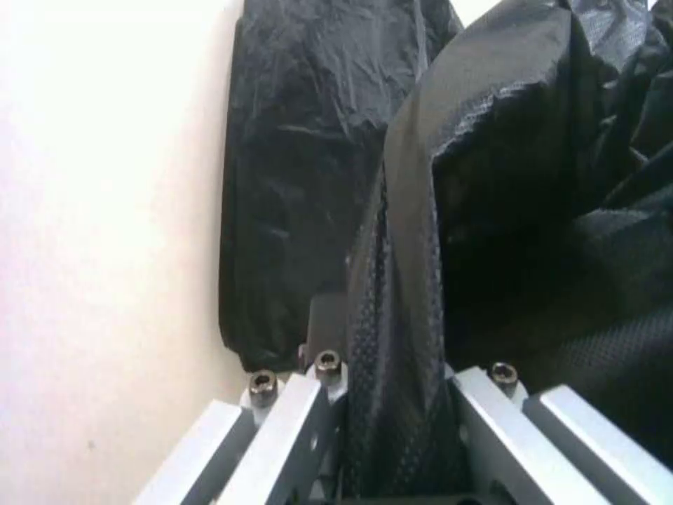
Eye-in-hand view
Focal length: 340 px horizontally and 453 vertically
Prompt: How much is the distance from point column 206, row 275 to point column 242, row 331 in inches?
Response: 2.1

Prompt: Quick one: depth of point column 190, row 102 in inches?
Response: 11.9

Prompt: How far does point column 190, row 102 sit from point column 200, row 346 in inches?
Response: 6.8

Prompt: How far from the camera would you say point column 242, row 331 is in inches?
Response: 13.2

Prompt: For this image, determine the depth of point column 200, row 346. Use inches.
Response: 13.4

Prompt: distance camera point column 155, row 260
Use inches.
Response: 12.4

